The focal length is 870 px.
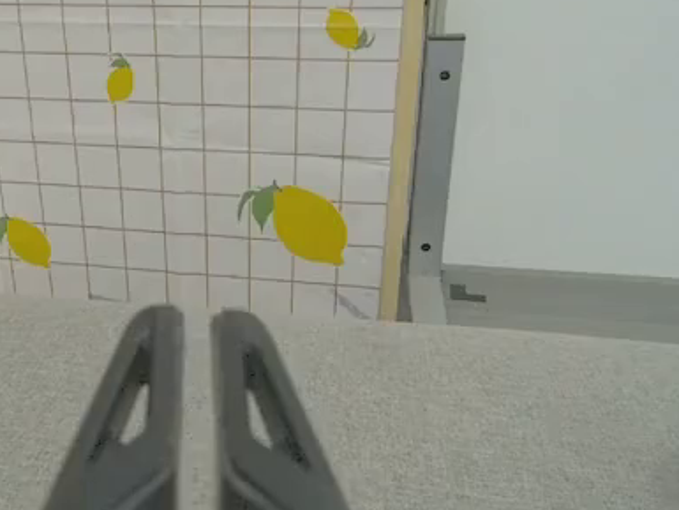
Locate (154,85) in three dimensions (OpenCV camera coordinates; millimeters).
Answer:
(-183, -168, 848)

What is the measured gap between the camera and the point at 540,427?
38.1 cm

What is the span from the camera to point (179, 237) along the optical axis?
3.014 ft

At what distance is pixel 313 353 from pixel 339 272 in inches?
20.14

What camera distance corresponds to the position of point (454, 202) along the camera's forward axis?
3.504 ft

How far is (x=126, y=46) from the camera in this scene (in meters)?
0.834

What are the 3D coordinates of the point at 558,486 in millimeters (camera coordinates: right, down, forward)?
(80, 87, 349)

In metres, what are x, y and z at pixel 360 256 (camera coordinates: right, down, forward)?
(0.018, 0.002, 0.910)

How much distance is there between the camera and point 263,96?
2.772 ft

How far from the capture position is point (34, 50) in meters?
0.840

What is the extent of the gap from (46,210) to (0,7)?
222mm

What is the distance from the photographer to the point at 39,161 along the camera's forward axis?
89.4cm

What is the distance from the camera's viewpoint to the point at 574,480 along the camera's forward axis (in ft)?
1.161

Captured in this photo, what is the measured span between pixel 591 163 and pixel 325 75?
0.359m

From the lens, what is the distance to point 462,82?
3.298 feet
